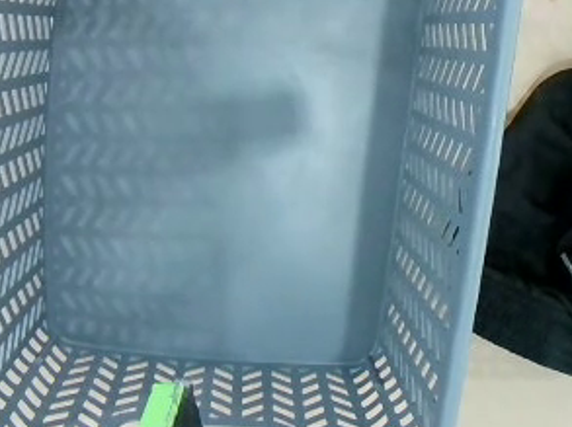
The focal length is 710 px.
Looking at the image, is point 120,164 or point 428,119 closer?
point 428,119

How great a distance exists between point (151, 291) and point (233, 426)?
0.097 meters

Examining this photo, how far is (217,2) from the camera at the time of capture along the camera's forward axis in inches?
14.50

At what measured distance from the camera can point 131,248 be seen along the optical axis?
15.80 inches

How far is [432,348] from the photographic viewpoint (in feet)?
1.038

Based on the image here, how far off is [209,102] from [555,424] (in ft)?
1.026

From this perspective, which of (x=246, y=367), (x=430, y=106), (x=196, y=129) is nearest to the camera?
(x=430, y=106)

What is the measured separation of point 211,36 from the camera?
0.373 m

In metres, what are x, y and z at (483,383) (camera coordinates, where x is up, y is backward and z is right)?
(-0.112, -0.436, 0.125)

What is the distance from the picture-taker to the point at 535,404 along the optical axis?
44.3 cm

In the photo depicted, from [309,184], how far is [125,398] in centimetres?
15.7

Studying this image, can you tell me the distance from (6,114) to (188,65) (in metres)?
0.105

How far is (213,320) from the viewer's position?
41.4cm

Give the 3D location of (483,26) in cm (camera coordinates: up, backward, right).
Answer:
(7.8, -27.7, 8.1)

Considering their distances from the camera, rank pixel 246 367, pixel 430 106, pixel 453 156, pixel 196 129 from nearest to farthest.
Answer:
pixel 453 156 → pixel 430 106 → pixel 196 129 → pixel 246 367

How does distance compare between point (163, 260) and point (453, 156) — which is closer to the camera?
point (453, 156)

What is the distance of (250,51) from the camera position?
376 mm

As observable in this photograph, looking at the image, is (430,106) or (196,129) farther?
(196,129)

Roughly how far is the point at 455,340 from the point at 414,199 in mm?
97

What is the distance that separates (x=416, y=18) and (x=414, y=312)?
16.0 cm

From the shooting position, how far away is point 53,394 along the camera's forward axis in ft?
1.176

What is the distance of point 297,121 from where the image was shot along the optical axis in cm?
38.7

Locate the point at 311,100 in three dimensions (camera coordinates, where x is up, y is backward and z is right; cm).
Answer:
(6.2, -38.4, 1.3)
